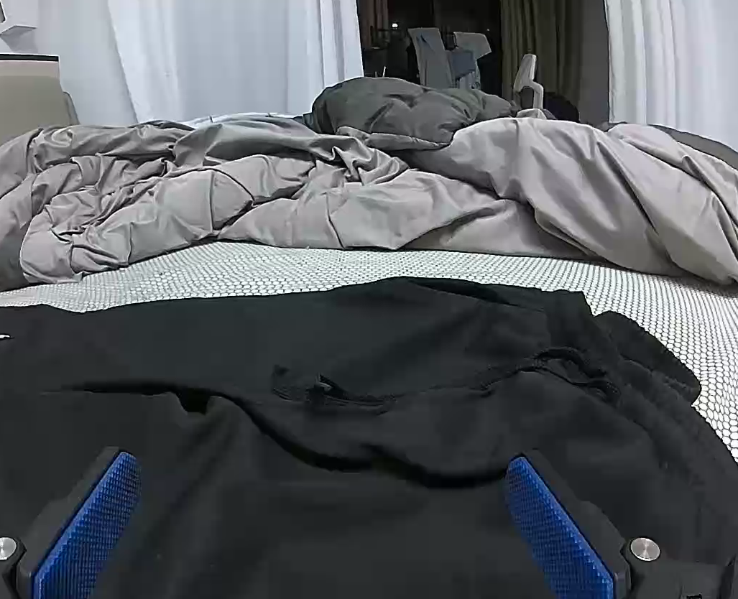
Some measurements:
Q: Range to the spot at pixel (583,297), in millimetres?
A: In this image, the depth of the spot at pixel (583,297) is roughly 385 millimetres.
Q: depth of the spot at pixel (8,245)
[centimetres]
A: Seen from the camera, the spot at pixel (8,245) lies at a depth of 66.8 centimetres.
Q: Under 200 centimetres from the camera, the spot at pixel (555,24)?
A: No.
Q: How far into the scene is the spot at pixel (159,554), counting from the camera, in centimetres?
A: The distance between the lens and the spot at pixel (159,554) is 15.1 centimetres.
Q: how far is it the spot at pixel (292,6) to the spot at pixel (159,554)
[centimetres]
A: Going straight from the spot at pixel (292,6) to the spot at pixel (159,554) covers 203.2 centimetres.
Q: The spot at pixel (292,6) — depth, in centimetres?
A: The camera is separated from the spot at pixel (292,6) by 161.5 centimetres.
